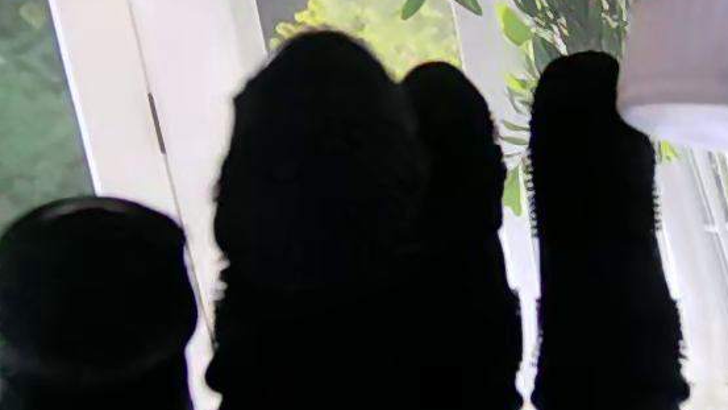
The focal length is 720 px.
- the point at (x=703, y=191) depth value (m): 0.904
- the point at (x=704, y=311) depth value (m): 0.901
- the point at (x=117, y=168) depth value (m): 0.452
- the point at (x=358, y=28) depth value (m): 0.567
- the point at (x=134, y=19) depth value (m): 0.451
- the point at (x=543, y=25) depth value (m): 0.715
